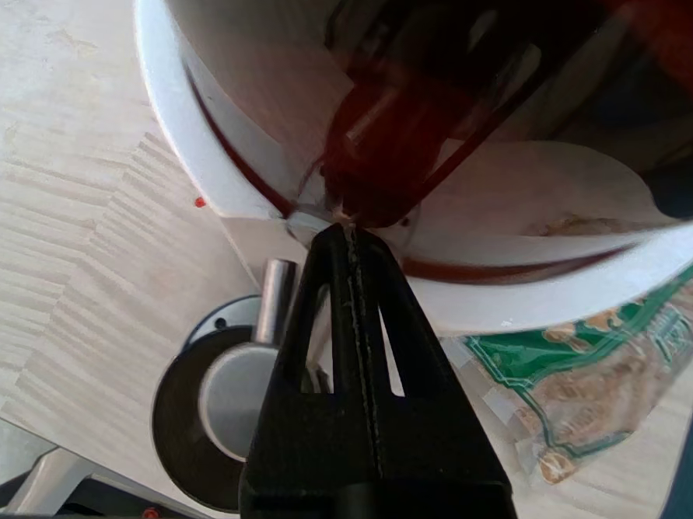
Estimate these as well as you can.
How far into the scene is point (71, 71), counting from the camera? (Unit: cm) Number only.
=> 38.7
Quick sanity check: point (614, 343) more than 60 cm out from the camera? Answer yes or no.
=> No.
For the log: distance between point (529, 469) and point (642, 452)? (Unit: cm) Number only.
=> 9.4
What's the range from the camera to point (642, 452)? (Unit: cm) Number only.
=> 37.9
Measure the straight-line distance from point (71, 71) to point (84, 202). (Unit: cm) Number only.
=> 11.3
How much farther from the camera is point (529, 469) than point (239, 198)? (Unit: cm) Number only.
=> 21.4
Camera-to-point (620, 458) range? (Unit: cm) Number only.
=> 37.7
